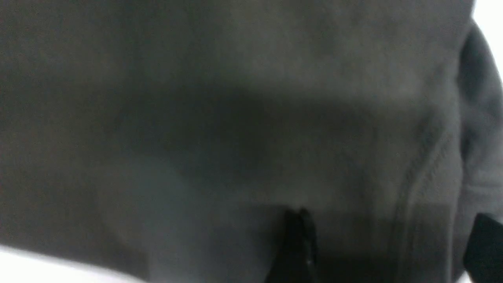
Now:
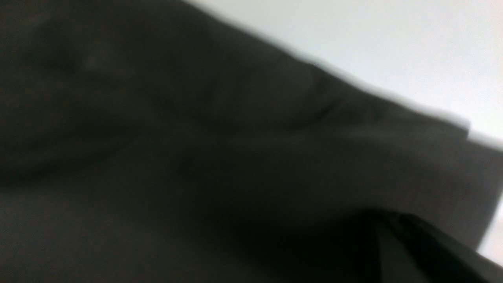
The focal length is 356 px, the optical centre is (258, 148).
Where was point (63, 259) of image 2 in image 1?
out of view
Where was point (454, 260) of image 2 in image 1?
on the gripper
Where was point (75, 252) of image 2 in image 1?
out of view
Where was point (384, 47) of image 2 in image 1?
out of view
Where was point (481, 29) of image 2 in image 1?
out of view
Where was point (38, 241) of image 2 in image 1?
out of view
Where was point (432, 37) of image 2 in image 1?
out of view
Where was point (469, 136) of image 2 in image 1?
out of view
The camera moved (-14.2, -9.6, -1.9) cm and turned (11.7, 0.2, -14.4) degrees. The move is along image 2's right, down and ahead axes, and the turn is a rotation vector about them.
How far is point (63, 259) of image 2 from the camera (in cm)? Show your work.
Match in image 1: out of view, so can't triangulate
Estimated depth ≈ 19.1 cm
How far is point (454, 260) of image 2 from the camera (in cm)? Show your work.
Match in image 1: it moves with the camera, so can't triangulate
Estimated depth ≈ 8.6 cm
